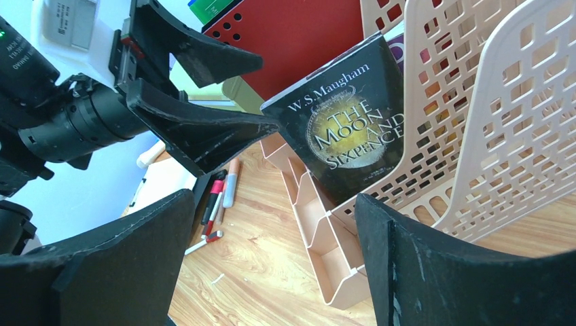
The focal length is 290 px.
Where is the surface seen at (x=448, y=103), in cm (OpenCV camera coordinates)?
(16.5, -5.8, 29.1)

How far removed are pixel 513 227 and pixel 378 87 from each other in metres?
0.221

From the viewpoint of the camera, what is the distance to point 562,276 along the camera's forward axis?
40mm

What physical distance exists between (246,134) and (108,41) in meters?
0.121

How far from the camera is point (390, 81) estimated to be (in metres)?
0.306

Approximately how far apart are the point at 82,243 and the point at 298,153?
30.2cm

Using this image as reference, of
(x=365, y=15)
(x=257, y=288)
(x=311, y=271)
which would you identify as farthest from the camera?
(x=257, y=288)

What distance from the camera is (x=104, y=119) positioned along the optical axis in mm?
234

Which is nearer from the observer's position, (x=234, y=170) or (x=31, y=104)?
(x=31, y=104)

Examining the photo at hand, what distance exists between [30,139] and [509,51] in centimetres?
34.6

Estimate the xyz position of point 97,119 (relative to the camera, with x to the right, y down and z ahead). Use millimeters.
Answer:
(-151, -34, 233)

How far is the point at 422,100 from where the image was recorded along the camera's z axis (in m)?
0.280

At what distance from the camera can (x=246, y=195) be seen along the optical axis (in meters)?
0.620

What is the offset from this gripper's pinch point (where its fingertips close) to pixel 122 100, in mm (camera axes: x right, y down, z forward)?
(-112, -62, 61)

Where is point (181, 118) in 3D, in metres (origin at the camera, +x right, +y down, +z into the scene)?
(-0.071, -0.030, 0.201)

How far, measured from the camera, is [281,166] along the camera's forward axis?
0.518 m

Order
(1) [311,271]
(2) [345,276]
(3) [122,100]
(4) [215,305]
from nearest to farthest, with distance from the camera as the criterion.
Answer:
(3) [122,100] < (2) [345,276] < (1) [311,271] < (4) [215,305]

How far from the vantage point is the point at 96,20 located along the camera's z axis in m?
0.183

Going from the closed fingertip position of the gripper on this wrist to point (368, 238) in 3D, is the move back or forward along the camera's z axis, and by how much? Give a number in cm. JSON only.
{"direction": "back", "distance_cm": 2.6}

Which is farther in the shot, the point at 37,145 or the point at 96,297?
the point at 37,145

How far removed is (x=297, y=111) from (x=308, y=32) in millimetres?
84

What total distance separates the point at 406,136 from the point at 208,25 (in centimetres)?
24.1

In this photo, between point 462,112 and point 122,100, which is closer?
point 122,100

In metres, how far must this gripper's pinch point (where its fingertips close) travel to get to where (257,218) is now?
0.429

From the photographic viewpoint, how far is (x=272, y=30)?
307 mm

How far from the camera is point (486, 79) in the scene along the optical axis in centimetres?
17.0

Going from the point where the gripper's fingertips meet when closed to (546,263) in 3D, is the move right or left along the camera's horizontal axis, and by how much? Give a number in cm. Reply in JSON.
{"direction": "right", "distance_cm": 4.3}
